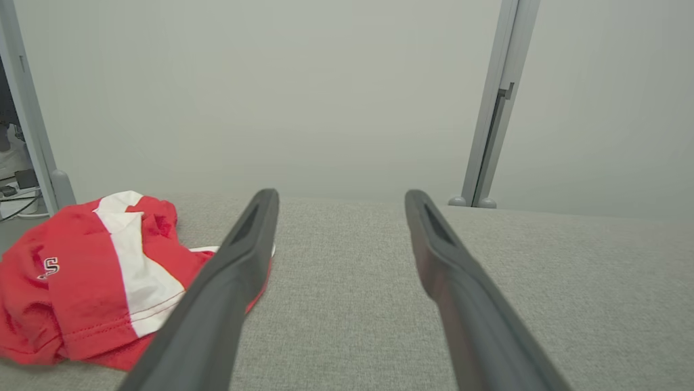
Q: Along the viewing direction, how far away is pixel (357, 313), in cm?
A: around 27cm
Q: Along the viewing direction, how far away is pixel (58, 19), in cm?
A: around 63cm
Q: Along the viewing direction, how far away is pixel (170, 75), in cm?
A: around 67cm
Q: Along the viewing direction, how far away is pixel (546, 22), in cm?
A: around 59cm
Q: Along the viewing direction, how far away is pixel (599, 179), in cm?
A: around 73cm
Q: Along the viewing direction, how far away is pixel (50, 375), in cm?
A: around 22cm
